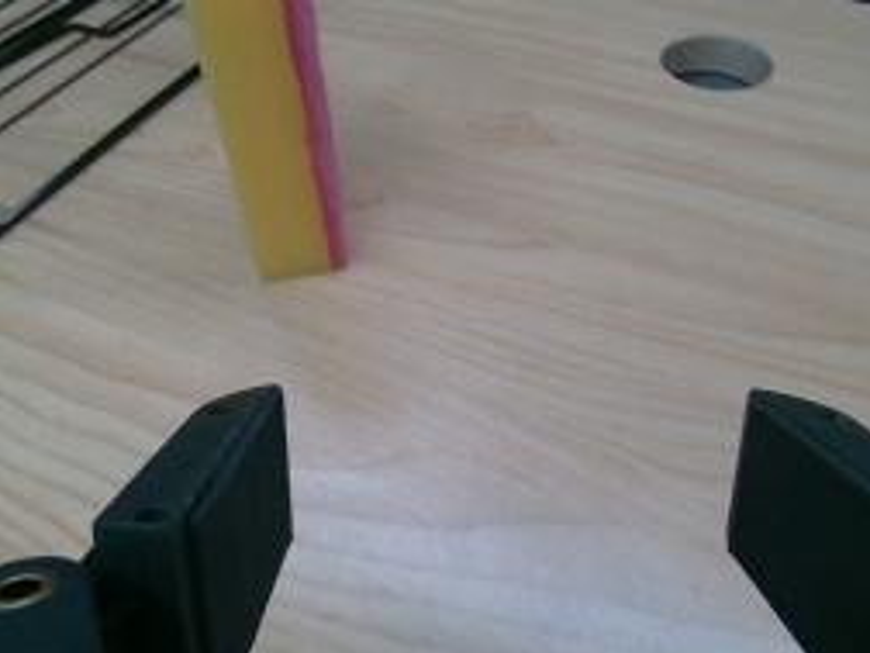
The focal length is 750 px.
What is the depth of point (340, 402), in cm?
22.7
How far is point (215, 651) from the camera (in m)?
0.07
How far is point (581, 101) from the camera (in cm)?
32.4
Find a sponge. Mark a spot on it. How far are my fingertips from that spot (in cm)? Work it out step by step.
Where the fingertips would meet: pixel (510, 458), depth ≈ 11.2 cm
Sponge: pixel (271, 171), depth ≈ 22.4 cm
Forward = object depth − fingertip depth = 22.4 − 11.2 = 11.2 cm
Right of the fingertips ≈ -6.3 cm
Down from the fingertips ≈ -7.9 cm
Straight-line distance = √(forward² + right² + down²) = √(11.2² + (-6.3)² + (-7.9)²) = 15.1 cm
